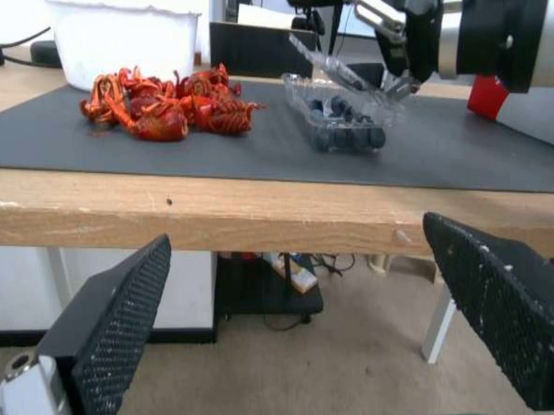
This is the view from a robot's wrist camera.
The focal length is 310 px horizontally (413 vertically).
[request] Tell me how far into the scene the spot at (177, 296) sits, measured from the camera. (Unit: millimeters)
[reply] Approx. 1039 mm
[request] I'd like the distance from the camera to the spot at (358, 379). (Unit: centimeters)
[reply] Approx. 106.8 cm
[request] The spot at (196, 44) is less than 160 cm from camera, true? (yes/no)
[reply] Yes
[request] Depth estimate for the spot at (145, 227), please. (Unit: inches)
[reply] Approx. 8.0 in
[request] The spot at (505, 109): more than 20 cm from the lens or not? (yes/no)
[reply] Yes
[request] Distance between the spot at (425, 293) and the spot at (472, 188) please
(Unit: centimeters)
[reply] Approx. 133.2 cm
